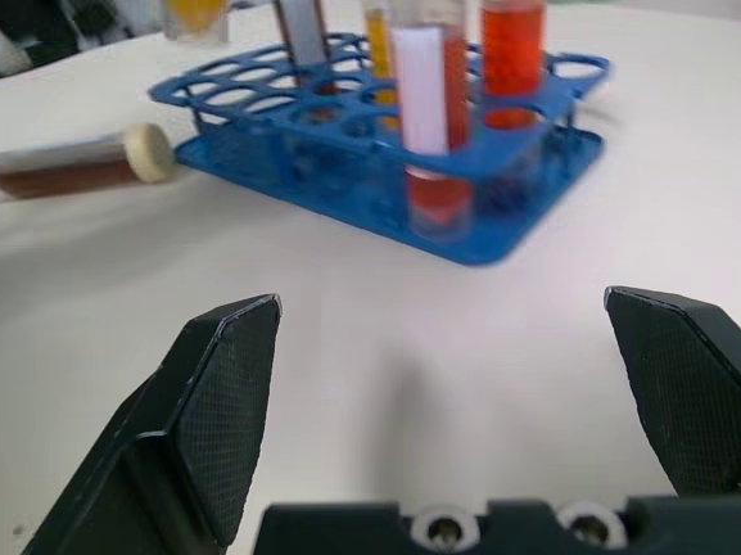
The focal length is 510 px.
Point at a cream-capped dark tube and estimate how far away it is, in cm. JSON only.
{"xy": [136, 154], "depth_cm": 28.8}
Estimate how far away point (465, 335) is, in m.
0.179
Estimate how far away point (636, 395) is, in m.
0.094
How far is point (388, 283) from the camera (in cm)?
20.6
